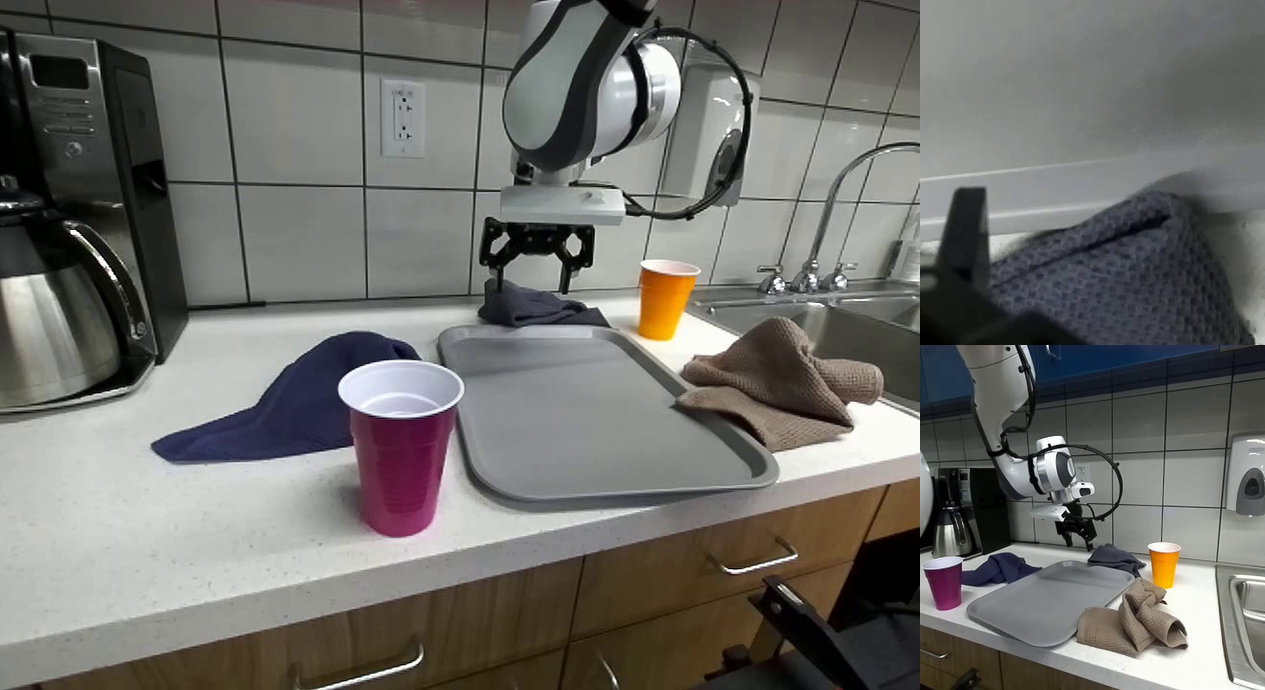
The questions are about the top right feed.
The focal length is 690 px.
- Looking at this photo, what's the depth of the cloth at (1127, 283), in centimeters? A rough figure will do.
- 25 cm
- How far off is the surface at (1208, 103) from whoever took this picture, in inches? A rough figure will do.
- 10 in
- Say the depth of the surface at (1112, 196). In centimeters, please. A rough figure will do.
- 27 cm
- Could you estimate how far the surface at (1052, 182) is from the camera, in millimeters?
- 271 mm
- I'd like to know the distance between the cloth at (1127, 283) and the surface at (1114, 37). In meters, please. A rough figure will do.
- 0.09 m
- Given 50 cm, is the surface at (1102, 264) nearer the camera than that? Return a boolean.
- true
